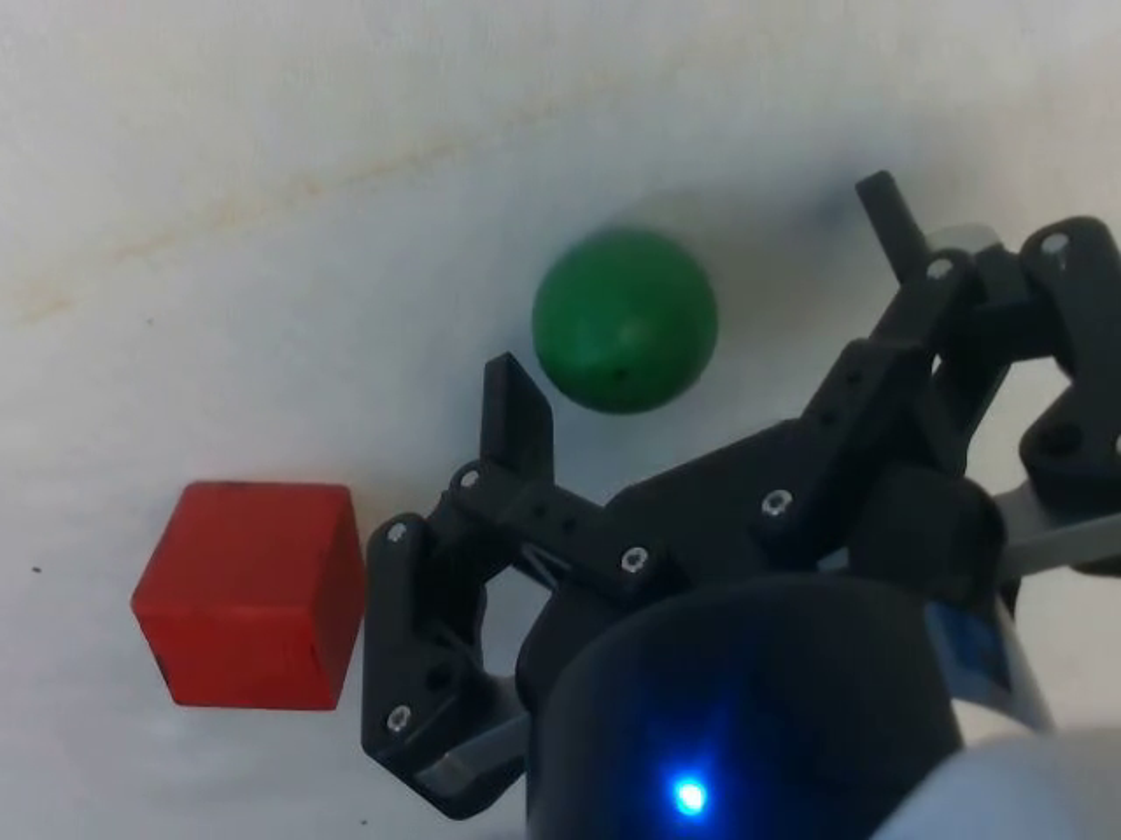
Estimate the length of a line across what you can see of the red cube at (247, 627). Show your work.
Physical size ≈ 6.7 cm
Edge pixels: (247, 482), (247, 707)
Size in pixels = 707 - 482 = 225 px
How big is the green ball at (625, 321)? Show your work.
Physical size ≈ 4.3 cm
Edge pixels: (625, 228), (625, 413)
Size in pixels = 413 - 228 = 185 px
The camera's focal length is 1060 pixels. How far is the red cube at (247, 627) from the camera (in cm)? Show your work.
Distance from the camera = focal length * physical size / size in pixels = 1060 * 6.7 / 225 = 31.6 cm
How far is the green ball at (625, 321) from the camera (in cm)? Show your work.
Distance from the camera = focal length * physical size / size in pixels = 1060 * 4.3 / 185 = 24.6 cm
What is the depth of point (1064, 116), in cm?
23.5
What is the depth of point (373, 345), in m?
0.29
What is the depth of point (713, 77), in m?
0.23
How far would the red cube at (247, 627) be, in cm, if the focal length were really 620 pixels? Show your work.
Distance from the camera = focal length * physical size / size in pixels = 620 * 6.7 / 225 = 18.5 cm
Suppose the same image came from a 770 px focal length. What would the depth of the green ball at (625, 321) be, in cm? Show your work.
Distance from the camera = focal length * physical size / size in pixels = 770 * 4.3 / 185 = 17.9 cm
